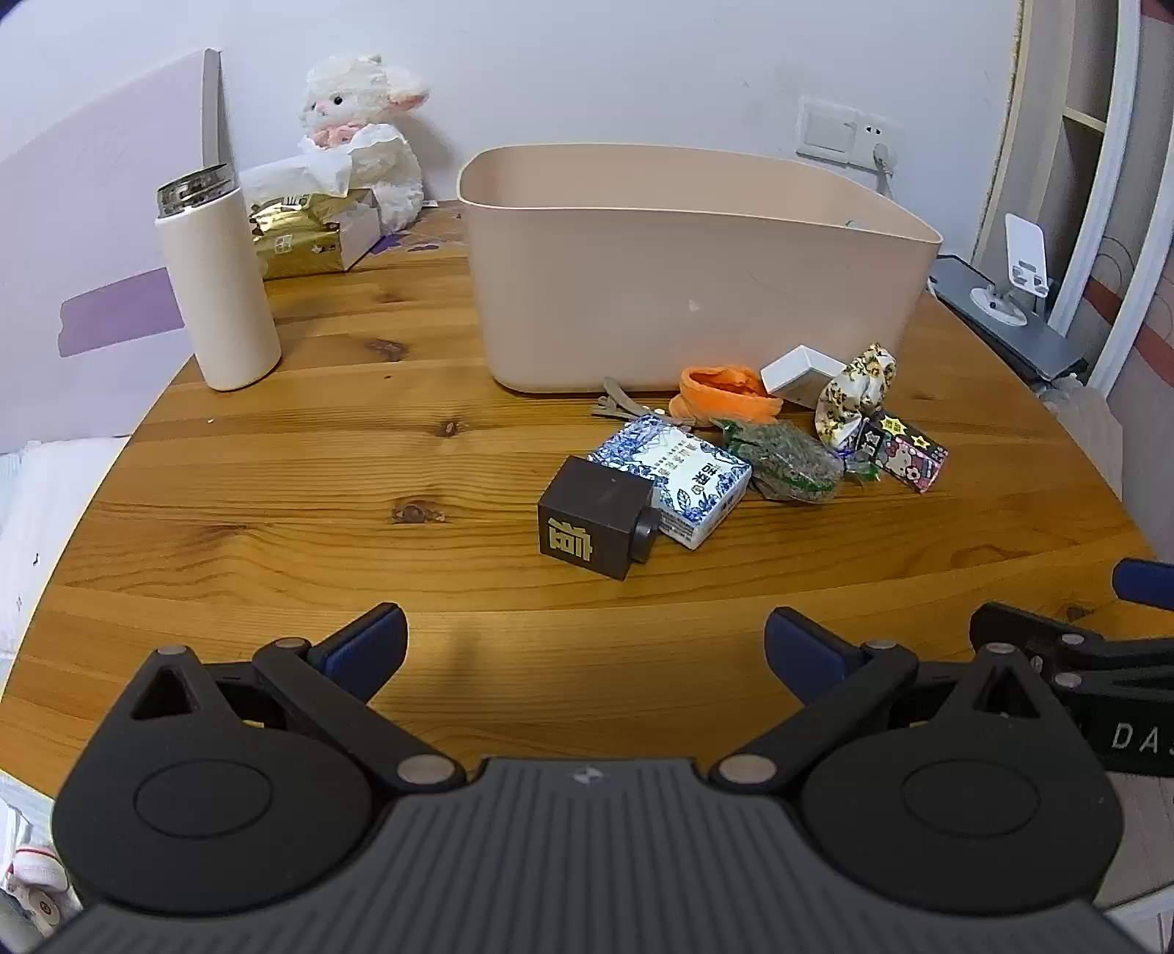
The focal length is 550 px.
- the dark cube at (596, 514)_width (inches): 1.9
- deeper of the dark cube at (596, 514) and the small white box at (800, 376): small white box
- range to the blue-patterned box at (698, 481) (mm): 238
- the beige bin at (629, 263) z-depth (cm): 24.8
